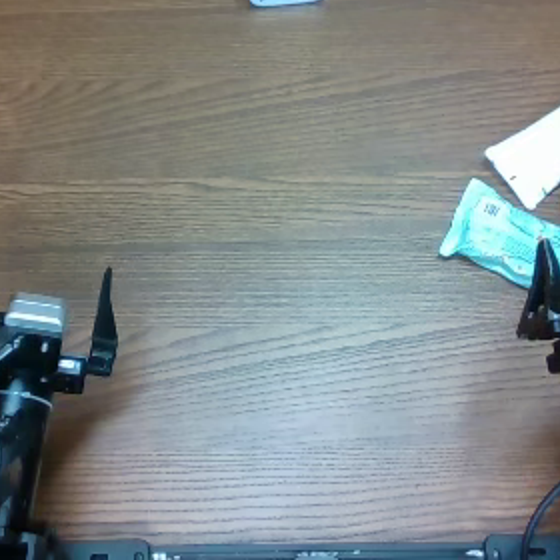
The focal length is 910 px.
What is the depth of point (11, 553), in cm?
64.8
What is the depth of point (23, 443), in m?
0.680
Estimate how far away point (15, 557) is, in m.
0.643
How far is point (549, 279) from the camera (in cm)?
70.0
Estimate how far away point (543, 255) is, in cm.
72.0
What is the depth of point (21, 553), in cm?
64.8
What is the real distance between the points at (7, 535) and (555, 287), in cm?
43.9
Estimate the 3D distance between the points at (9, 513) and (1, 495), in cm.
4.2
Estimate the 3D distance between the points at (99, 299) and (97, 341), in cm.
4.2
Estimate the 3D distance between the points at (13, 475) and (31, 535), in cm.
5.5
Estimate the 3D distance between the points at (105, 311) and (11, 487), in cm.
15.8
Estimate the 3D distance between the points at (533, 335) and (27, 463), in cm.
39.5
